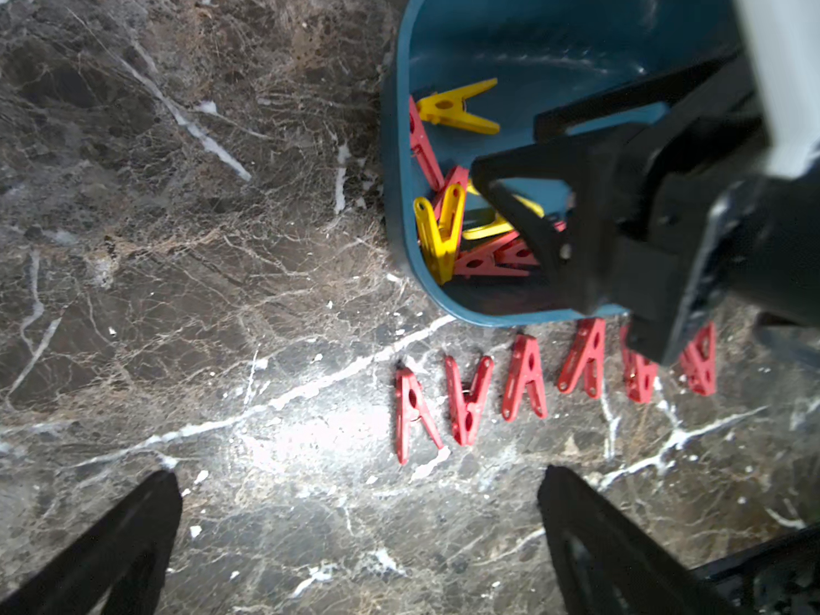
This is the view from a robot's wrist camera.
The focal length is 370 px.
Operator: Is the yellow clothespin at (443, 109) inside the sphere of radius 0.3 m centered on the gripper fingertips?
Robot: yes
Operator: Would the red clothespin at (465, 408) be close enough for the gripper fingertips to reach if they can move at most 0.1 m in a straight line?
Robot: no
